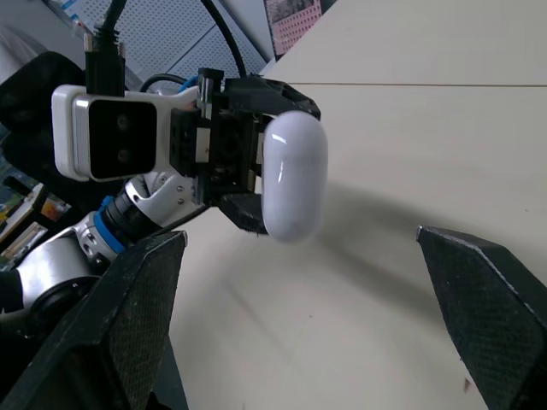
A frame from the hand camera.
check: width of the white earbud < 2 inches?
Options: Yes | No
Yes
